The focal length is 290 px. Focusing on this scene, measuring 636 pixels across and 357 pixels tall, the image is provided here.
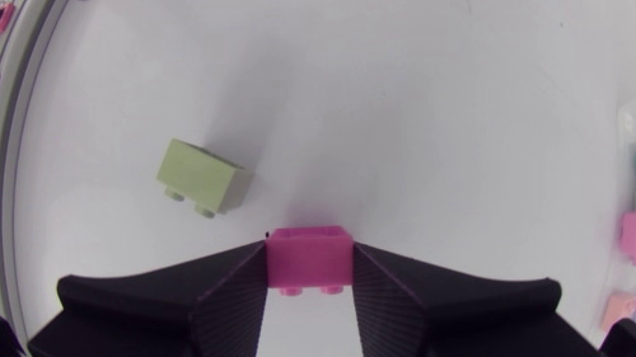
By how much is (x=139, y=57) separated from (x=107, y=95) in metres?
0.032

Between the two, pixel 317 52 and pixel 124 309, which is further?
pixel 317 52

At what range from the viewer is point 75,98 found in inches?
5.53

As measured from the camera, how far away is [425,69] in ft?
0.452

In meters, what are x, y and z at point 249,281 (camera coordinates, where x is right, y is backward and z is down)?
(-0.018, -0.074, 0.028)

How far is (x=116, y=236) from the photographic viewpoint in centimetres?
13.8

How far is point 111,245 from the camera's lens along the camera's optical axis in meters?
0.138

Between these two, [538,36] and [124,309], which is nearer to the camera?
[124,309]

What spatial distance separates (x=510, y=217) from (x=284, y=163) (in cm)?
12.7

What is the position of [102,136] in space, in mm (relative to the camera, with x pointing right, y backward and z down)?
(-131, -139, -25)

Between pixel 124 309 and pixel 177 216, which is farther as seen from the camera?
pixel 177 216

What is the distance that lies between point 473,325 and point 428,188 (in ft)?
0.350

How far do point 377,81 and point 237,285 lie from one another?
0.381ft

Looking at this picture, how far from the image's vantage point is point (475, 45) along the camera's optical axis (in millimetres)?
138

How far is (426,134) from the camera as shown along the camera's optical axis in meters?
0.137

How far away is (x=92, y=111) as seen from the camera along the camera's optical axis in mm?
140

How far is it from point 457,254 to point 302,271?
0.279ft

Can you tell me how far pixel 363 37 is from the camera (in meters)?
0.139

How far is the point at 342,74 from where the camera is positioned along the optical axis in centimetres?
13.8

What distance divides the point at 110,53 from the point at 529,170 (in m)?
0.271

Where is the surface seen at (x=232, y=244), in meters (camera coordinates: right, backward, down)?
(-0.043, -0.137, 0.033)
